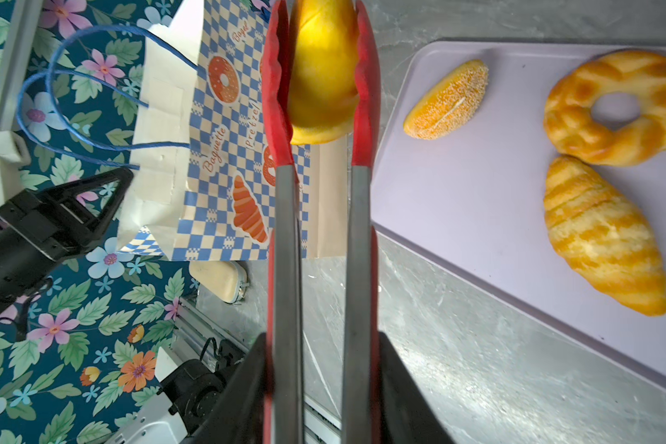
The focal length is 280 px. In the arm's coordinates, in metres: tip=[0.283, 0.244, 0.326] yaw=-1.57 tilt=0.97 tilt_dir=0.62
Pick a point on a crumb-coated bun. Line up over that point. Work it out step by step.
Crumb-coated bun: at (444, 109)
Going straight down, the gripper lands at: (489, 290)
Error right in the picture ≈ -0.008 m
Error up in the picture ≈ 0.192 m
Picture right, in the arm's axes = (cos(yaw), sin(yaw)) = (cos(-1.57), sin(-1.57)) = (0.001, -1.000)
Picture up, in the arm's axes = (-sin(yaw), cos(yaw)) = (1.000, 0.001)
Move = error right · picture right + error up · picture up = -0.008 · (0.001, -1.000) + 0.192 · (1.000, 0.001) = (0.192, 0.008) m
New position = tip + move = (0.283, 0.244) + (0.192, 0.008) = (0.475, 0.252) m
Distance to move = √(0.192² + 0.008²) = 0.192 m
Lined up before moving (within 0.02 m)? 0.192 ≥ 0.02, so no
